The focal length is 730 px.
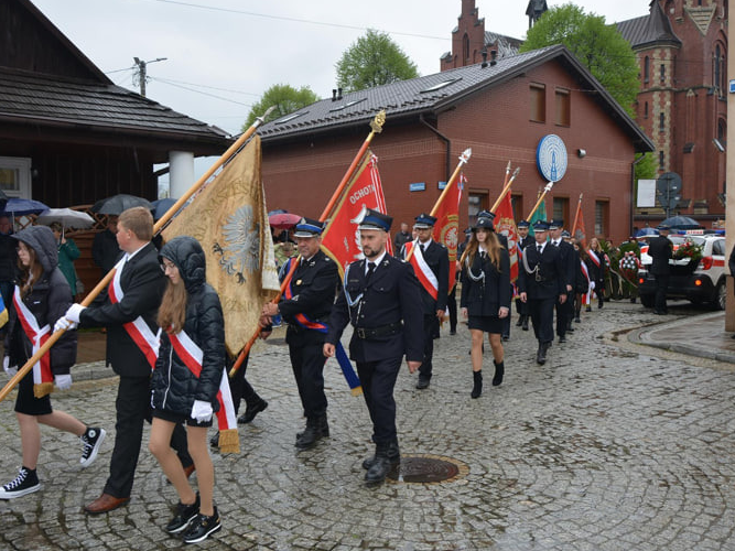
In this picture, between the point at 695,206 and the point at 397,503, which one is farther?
the point at 695,206

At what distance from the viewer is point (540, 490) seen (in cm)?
516

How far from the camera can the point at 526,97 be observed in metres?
26.7

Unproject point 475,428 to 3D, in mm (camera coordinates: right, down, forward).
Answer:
(1019, 1440, 6836)

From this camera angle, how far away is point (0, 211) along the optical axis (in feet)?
35.8

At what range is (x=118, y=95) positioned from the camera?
14.6 meters

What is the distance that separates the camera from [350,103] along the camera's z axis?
3154 cm

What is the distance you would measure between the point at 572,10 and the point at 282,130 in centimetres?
2669

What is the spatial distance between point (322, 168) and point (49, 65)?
1441cm

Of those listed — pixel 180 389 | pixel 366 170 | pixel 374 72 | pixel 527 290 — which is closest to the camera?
pixel 180 389

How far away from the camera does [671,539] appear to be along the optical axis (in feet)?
14.2

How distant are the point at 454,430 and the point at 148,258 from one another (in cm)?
342

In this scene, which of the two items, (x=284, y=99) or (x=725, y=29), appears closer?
(x=284, y=99)

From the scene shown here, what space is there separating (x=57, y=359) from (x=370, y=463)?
238 centimetres

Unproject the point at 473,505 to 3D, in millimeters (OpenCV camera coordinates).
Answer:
(714, 1549, 4887)

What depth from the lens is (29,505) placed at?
4888 millimetres

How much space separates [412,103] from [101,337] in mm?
15193

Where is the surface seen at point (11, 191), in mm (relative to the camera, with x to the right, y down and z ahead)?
(-6460, -1530, 13271)

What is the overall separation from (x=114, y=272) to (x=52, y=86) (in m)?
10.5

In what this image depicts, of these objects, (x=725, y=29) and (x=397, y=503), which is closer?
(x=397, y=503)

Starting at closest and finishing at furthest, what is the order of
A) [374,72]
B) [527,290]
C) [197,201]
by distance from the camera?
[197,201] < [527,290] < [374,72]

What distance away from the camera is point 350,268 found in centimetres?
595

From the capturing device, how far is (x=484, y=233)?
28.2ft
